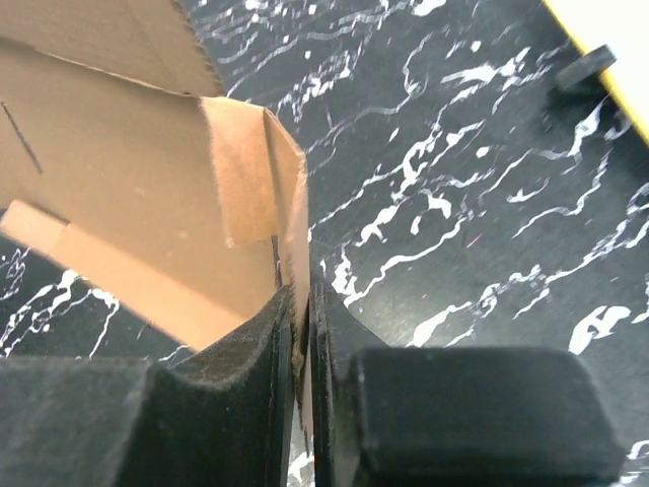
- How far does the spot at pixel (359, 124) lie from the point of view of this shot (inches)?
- approx. 11 inches
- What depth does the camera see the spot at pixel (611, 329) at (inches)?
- approx. 8 inches
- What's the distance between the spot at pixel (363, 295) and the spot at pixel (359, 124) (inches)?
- approx. 5 inches
